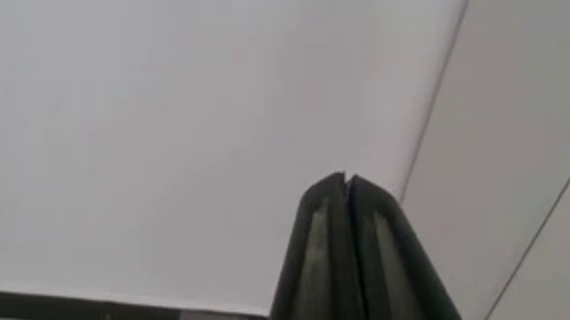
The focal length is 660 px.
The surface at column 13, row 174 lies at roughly 822 mm from the camera.
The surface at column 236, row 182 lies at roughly 825 mm from the camera.
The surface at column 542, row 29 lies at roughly 457 mm from the camera.
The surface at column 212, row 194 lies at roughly 839 mm from the camera.
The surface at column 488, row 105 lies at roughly 550 mm from the camera.
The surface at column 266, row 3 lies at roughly 671 mm from the camera.
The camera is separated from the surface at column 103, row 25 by 686 mm.
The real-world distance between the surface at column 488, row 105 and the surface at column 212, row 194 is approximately 401 mm.
